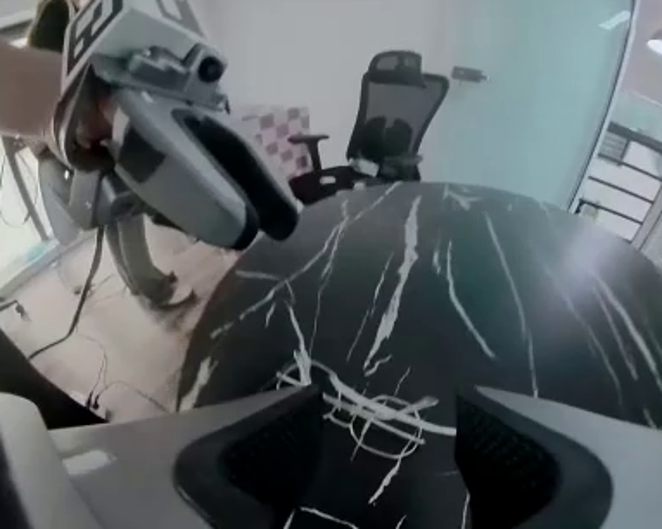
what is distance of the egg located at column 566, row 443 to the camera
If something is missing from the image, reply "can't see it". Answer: can't see it
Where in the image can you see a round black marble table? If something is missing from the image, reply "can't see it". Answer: column 533, row 293
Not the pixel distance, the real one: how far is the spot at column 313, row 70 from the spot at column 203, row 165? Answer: About 210.3 centimeters.
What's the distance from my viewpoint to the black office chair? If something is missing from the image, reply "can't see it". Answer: Looks like 125.3 centimeters.
